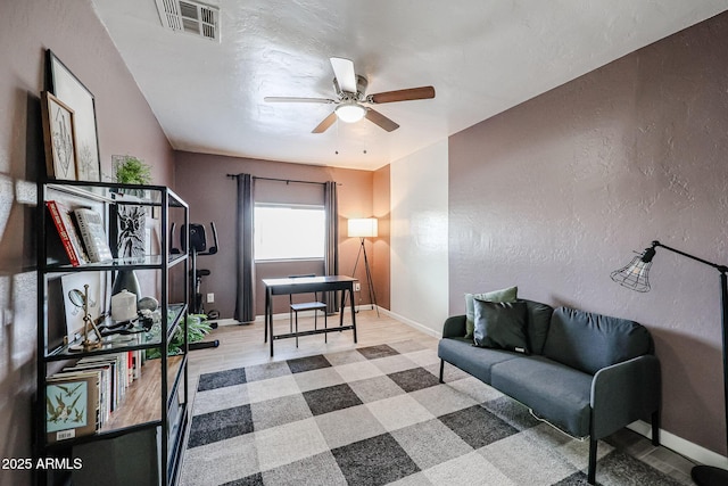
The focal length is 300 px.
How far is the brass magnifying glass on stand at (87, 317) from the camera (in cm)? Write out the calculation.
Edge pixels: (77, 289), (92, 349)
Physical size: about 27.5 cm
Size in pixels = sqrt((92 - 77)^2 + (349 - 289)^2) = 62 px
Depth = focal length * physical size / size in pixels = 300 * 27.5 / 62 = 133.1 cm
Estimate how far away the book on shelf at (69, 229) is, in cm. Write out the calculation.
Edge pixels: (53, 200), (80, 265)
Physical size: about 28.5 cm
Size in pixels = sqrt((80 - 53)^2 + (265 - 200)^2) = 70 px
Depth = focal length * physical size / size in pixels = 300 * 28.5 / 70 = 122.1 cm
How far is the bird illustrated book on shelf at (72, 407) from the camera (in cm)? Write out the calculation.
Edge pixels: (72, 376), (72, 438)
Physical size: about 24.8 cm
Size in pixels = 438 - 376 = 62 px
Depth = focal length * physical size / size in pixels = 300 * 24.8 / 62 = 120.0 cm
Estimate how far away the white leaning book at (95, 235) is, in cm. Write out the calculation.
Edge pixels: (86, 208), (103, 263)
Physical size: about 25.8 cm
Size in pixels = sqrt((103 - 86)^2 + (263 - 208)^2) = 58 px
Depth = focal length * physical size / size in pixels = 300 * 25.8 / 58 = 133.4 cm
